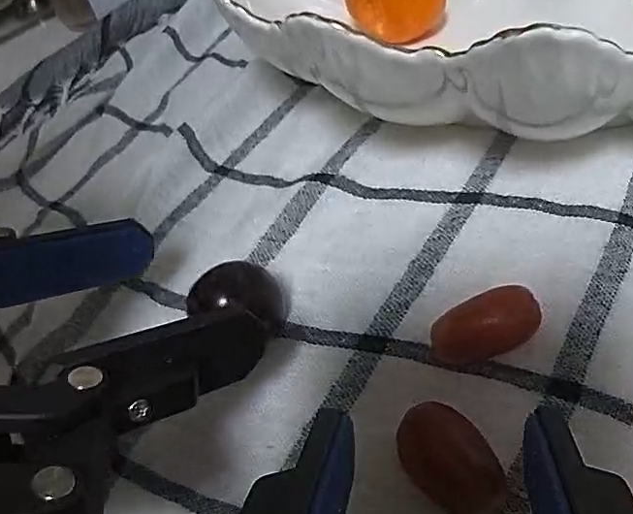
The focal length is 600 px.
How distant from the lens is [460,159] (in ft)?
0.68

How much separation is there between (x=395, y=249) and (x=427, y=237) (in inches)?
0.43

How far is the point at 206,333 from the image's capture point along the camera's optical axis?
0.13m

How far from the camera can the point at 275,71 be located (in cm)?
28.2

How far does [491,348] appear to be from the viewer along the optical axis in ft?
0.48

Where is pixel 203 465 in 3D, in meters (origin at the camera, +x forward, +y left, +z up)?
(0.158, 0.033, -0.057)

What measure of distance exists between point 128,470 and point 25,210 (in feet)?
0.56

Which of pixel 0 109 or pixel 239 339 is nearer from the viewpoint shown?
pixel 239 339

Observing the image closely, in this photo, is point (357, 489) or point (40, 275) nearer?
point (357, 489)

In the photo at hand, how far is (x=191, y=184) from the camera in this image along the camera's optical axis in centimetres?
24.3

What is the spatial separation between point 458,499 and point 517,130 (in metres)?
0.11

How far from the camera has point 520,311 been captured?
145mm

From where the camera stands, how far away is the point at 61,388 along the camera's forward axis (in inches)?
3.98

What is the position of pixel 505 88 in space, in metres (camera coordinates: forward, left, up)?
(0.145, -0.048, 0.044)

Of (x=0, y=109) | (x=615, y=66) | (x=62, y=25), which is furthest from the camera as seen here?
(x=62, y=25)

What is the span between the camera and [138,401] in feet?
0.37

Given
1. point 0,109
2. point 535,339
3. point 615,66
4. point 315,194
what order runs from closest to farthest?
1. point 615,66
2. point 535,339
3. point 315,194
4. point 0,109

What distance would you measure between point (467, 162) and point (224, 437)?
0.12m

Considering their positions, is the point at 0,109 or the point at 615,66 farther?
the point at 0,109

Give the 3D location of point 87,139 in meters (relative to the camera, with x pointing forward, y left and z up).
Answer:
(0.302, 0.125, 0.062)

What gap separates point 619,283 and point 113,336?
6.50 inches

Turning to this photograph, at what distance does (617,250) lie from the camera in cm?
16.0
